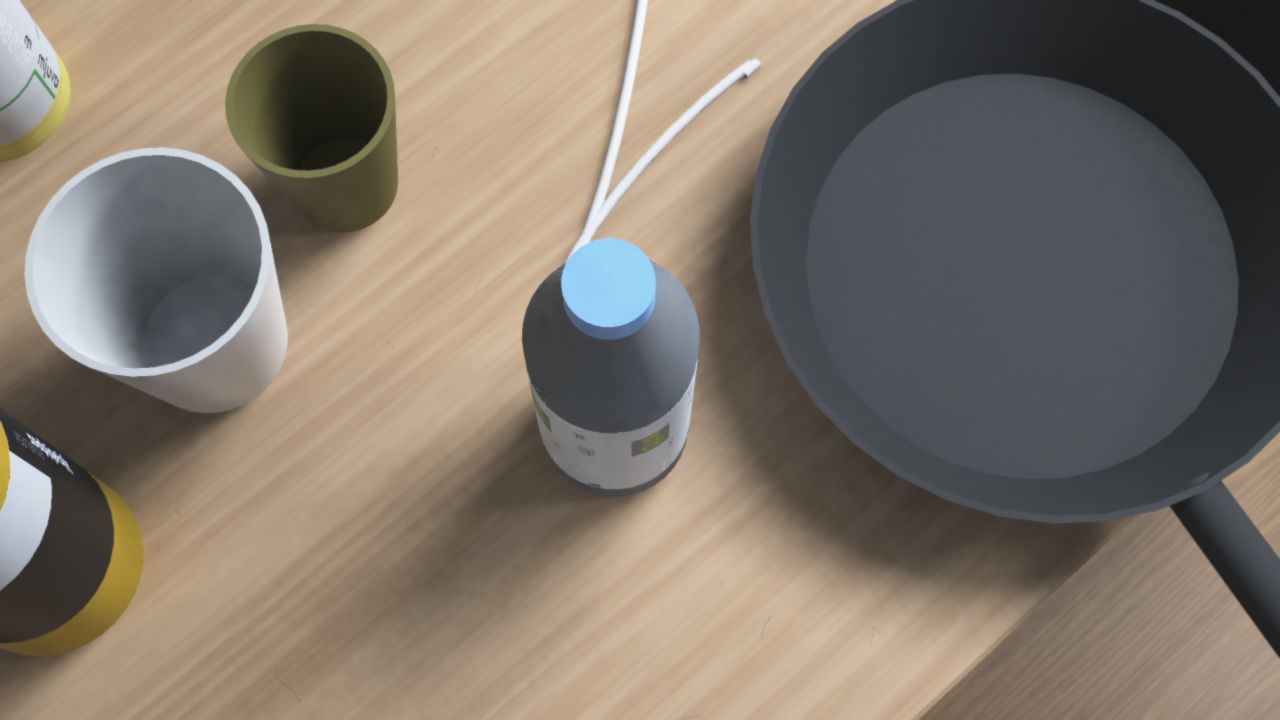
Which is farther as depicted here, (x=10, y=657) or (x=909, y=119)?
(x=909, y=119)

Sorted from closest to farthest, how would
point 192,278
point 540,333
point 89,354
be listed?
point 540,333
point 89,354
point 192,278

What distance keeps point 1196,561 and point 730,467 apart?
0.808 m

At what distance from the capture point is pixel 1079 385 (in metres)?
0.687

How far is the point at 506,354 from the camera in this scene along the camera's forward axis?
69.4 centimetres

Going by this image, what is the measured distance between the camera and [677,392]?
56.5cm

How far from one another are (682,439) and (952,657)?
0.140 metres

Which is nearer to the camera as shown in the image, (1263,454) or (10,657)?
(10,657)

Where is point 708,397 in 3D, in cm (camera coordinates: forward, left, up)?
(68.9, -2.9, -1.6)

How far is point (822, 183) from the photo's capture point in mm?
713

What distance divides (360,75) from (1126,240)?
0.334 metres

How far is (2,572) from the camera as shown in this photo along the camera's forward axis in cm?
54.3

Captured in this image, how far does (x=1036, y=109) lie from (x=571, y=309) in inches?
11.95

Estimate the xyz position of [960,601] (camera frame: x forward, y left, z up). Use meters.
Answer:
(0.664, -0.130, -0.098)

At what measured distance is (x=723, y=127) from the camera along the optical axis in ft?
2.382

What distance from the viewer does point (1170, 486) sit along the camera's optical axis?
2.098ft

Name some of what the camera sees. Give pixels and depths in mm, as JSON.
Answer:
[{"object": "bottle", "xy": [612, 368], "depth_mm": 542}]

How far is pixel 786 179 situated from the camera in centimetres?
68.7
